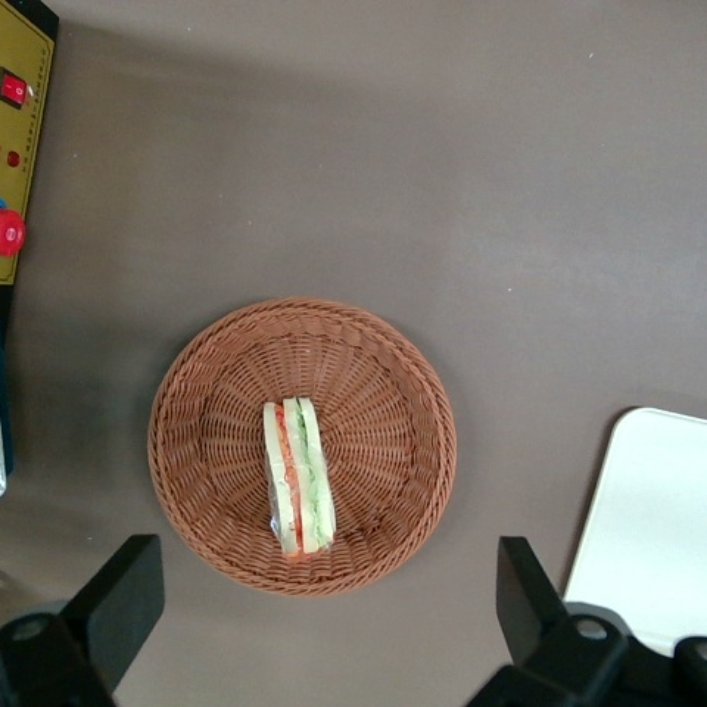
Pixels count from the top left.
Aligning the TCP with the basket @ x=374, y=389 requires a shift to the right.
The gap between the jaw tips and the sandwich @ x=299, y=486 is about 36 cm.
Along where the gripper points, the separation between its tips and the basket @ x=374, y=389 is 41 cm.
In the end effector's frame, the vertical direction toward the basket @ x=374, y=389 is down.
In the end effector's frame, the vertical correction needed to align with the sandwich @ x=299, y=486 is 12 cm down.
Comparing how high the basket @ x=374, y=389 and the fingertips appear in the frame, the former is higher.
